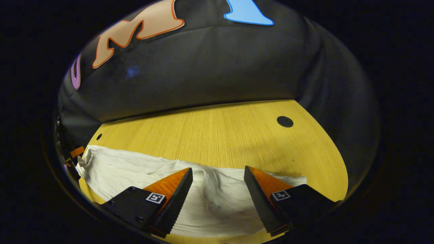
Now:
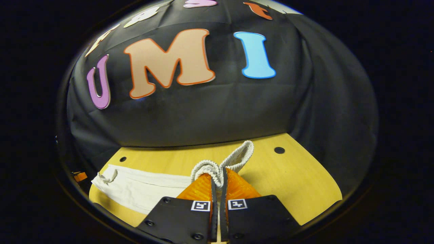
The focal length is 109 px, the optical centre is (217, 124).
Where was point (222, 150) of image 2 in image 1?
[200, 115]
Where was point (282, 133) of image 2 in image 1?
[289, 99]
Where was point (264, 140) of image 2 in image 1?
[262, 105]
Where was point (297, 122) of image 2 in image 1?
[309, 87]
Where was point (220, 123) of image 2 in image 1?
[194, 78]
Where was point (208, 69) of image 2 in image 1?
[175, 18]
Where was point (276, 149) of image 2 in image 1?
[279, 119]
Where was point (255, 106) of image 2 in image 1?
[245, 55]
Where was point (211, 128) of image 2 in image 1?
[183, 87]
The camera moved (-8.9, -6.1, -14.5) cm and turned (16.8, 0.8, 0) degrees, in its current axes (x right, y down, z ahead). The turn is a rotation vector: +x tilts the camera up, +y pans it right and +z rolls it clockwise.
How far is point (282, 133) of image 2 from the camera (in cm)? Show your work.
In image 1: (289, 99)
Lens distortion: too large to triangulate
Depth ≈ 56.4 cm
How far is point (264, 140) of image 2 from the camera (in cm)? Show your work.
In image 1: (262, 105)
Lens distortion: too large to triangulate
Depth ≈ 52.8 cm
